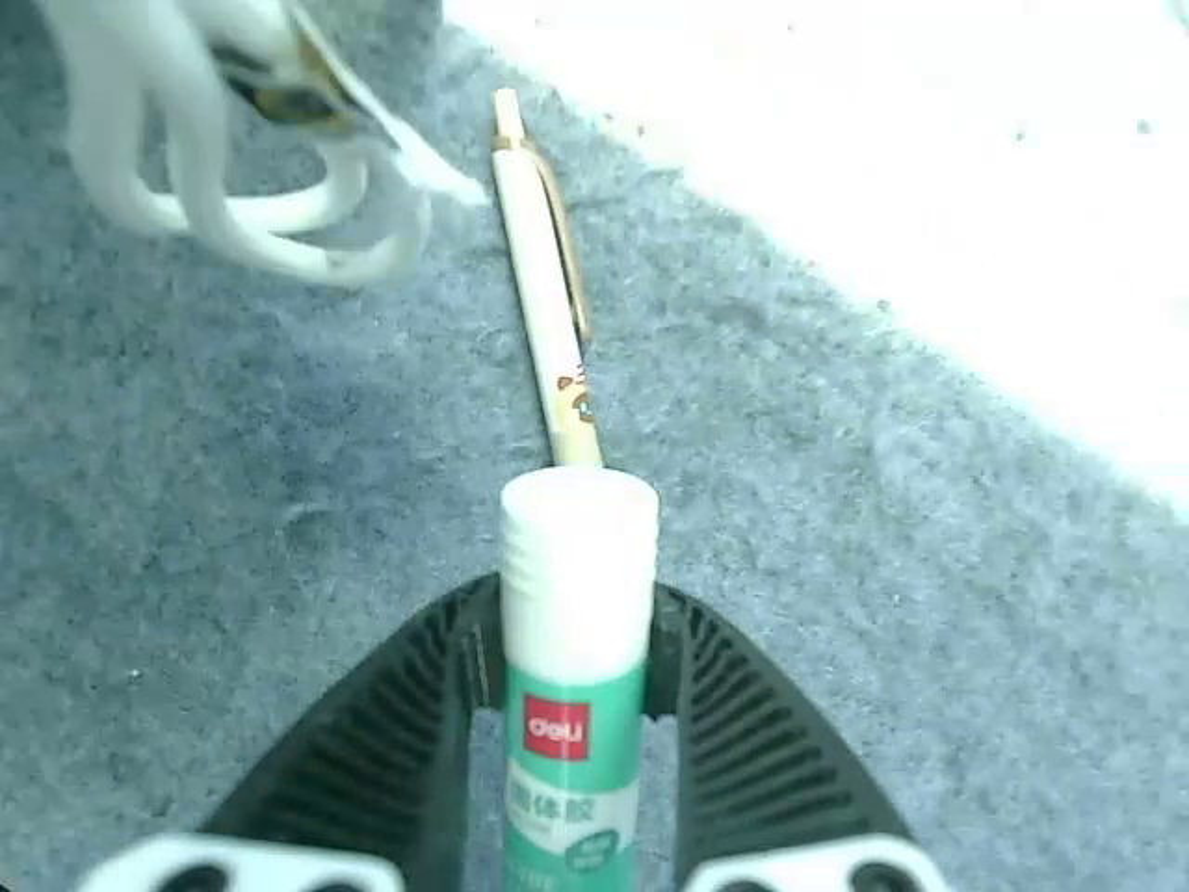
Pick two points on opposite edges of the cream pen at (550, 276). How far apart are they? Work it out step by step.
True size ≈ 1.5 cm
Edge pixels: (517, 284), (579, 271)
Apparent size = √((579 - 517)² + (284 - 271)²) = 63 px
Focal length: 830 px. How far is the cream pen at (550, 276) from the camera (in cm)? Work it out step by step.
Distance from the camera = focal length · true size / apparent size = 830 · 1.5 / 63 = 19.8 cm
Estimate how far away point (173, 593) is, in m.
0.200
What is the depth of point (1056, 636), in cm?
19.6
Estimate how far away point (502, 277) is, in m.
0.198
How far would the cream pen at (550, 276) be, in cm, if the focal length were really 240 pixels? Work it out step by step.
Distance from the camera = focal length · true size / apparent size = 240 · 1.5 / 63 = 5.7 cm
